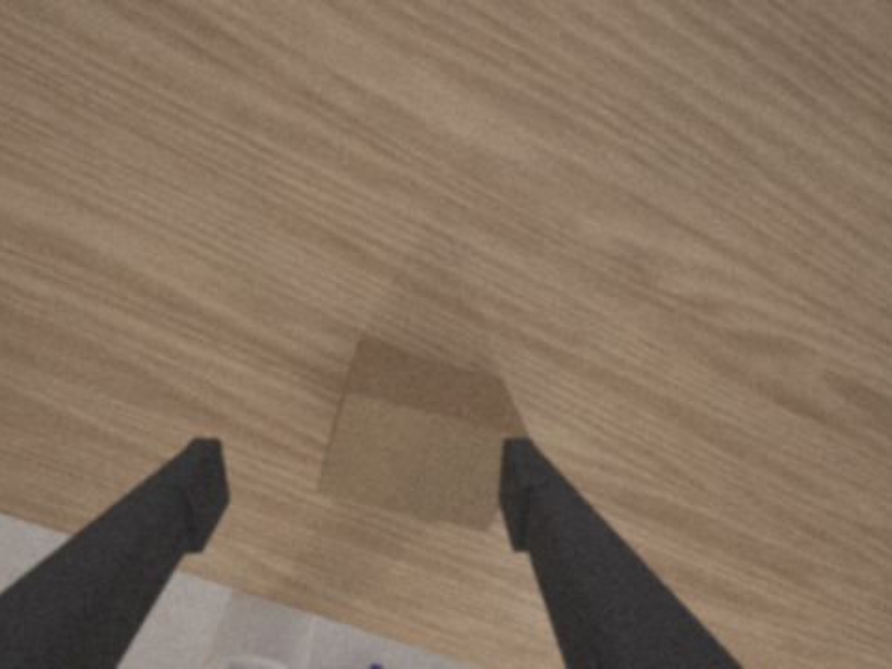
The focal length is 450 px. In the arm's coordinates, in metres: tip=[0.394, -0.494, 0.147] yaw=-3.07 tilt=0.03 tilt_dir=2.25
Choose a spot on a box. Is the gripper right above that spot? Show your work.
Box: at (419, 437)
Spot straight below the gripper: (385, 282)
Gap right in the image ≈ 0.019 m
Gap up in the image ≈ -0.063 m
Image right, in the arm's axes = (cos(yaw), sin(yaw)) = (cos(-3.07), sin(-3.07)) = (-0.997, -0.072)
Image up, in the arm's axes = (-sin(yaw), cos(yaw)) = (0.072, -0.997)
Move = gap right × image right + gap up × image up = 0.019 × (-0.997, -0.072) + (-0.063) × (0.072, -0.997) = (-0.023, 0.061) m
Target = tip + move = (0.394, -0.494) + (-0.023, 0.061) = (0.371, -0.433) m
Distance to move = √((-0.023)² + 0.061²) = 0.065 m
Lined up (within 0.02 m)? 0.065 ≥ 0.02, so no
